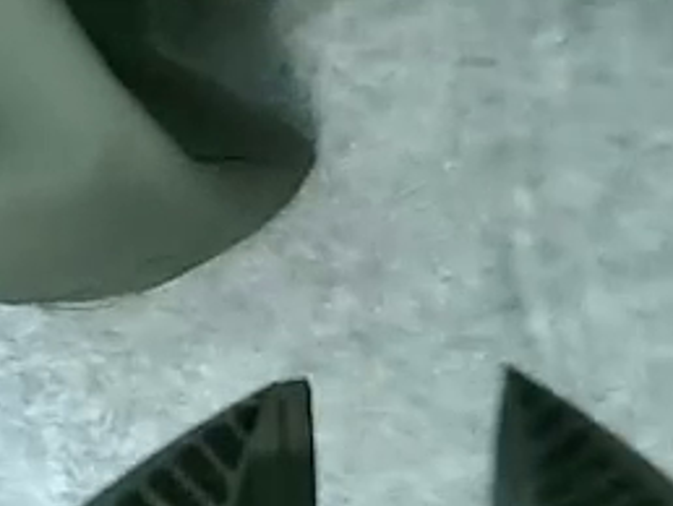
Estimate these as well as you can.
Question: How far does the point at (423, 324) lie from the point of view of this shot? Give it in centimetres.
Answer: It's roughly 23.6 cm from the lens.

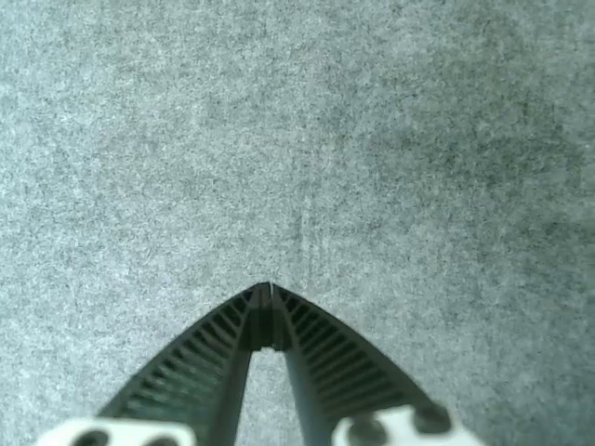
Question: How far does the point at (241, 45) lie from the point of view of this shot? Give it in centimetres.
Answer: It's roughly 23.3 cm from the lens.

